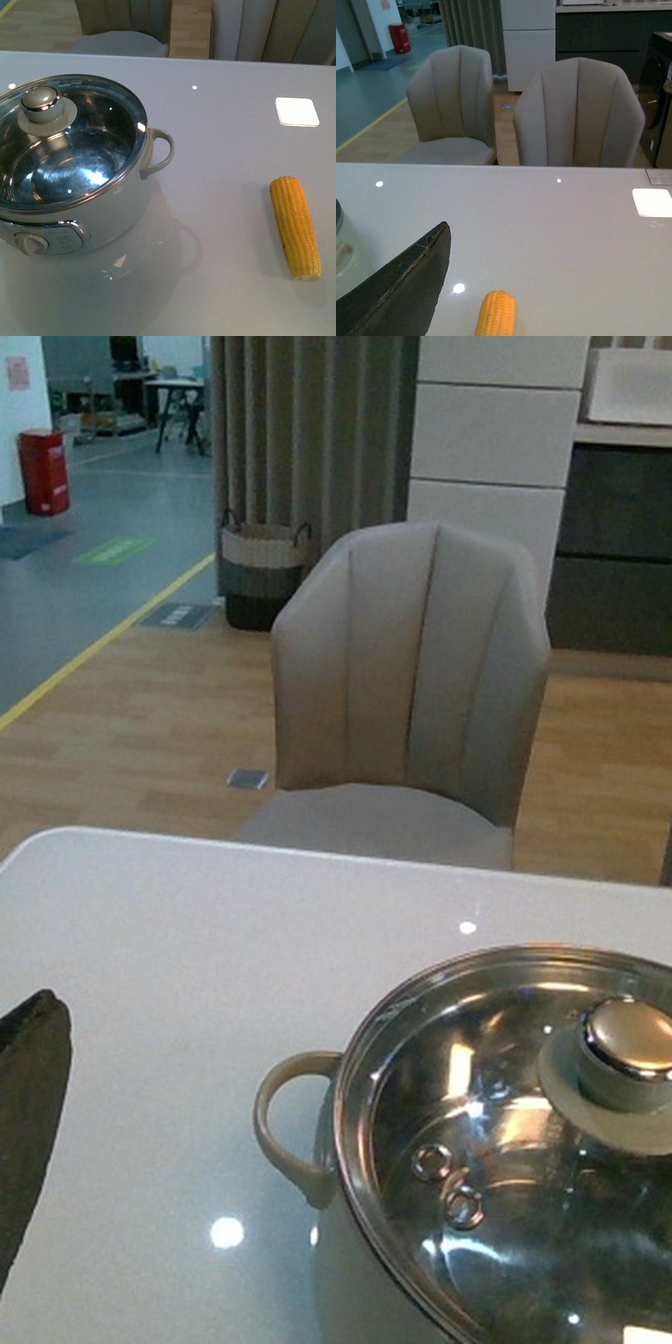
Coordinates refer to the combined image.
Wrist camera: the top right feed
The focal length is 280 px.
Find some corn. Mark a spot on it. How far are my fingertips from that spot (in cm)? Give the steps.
Where the fingertips would meet: at (563, 233), depth ≈ 10.0 cm
Corn: at (497, 313), depth ≈ 37.2 cm
Ahead = object depth − fingertip depth = 37.2 − 10.0 = 27.2 cm
Right of the fingertips ≈ -6.8 cm
Down from the fingertips ≈ 16.9 cm
Distance = √(ahead² + right² + down²) = √(27.2² + (-6.8)² + 16.9²) = 32.7 cm
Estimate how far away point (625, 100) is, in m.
0.98
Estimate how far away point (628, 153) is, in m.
1.01
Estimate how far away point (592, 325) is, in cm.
41.8
